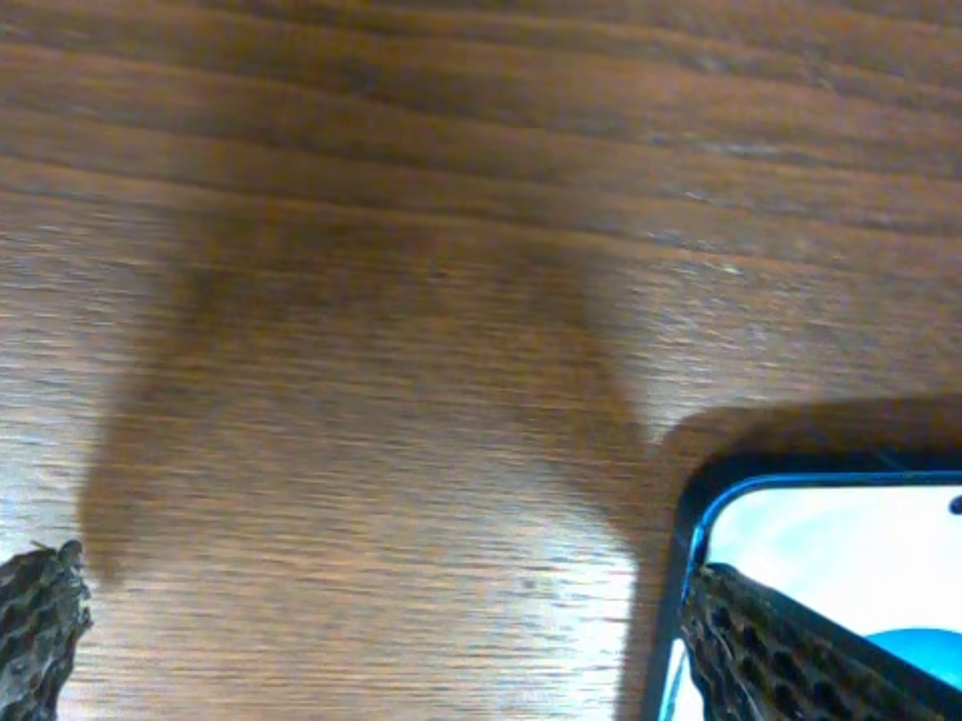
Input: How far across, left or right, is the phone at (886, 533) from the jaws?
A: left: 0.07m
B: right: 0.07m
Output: B
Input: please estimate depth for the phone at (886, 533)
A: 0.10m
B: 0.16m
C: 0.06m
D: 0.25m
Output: A
